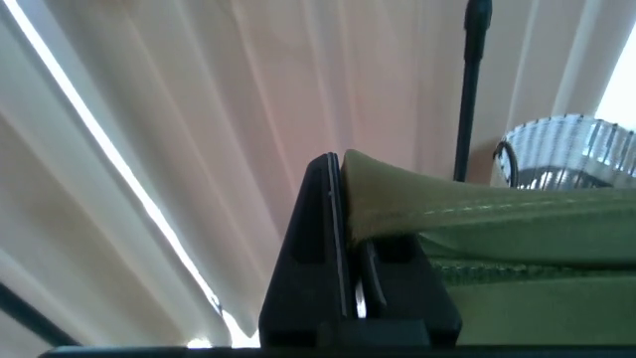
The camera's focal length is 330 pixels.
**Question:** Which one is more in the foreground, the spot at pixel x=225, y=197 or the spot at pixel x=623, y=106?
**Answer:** spot at pixel x=225, y=197

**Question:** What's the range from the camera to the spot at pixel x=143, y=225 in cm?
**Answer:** 59.0

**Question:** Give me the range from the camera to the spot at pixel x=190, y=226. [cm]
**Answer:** 64.0

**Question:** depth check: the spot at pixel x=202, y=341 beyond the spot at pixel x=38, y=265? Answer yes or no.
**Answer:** yes

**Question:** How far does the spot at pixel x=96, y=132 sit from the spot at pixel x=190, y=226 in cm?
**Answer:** 24.2

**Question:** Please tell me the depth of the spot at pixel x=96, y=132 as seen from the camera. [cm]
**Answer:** 48.1

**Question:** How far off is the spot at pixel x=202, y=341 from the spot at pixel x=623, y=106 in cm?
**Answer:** 140.8

